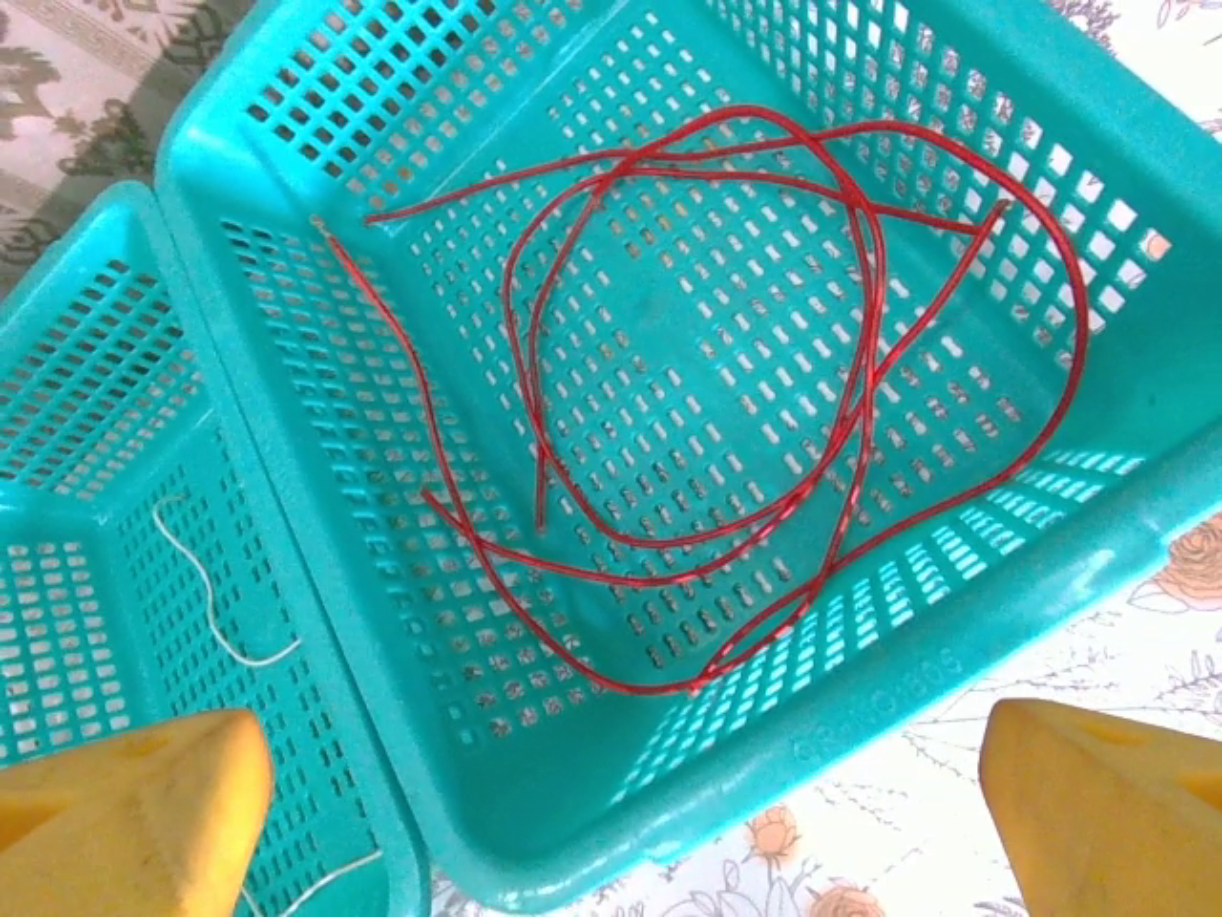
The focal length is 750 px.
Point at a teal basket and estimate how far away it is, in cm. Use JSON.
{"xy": [701, 316], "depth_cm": 31.5}
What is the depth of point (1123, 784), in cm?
7.0
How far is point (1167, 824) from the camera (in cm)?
6.5
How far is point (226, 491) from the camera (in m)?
0.424
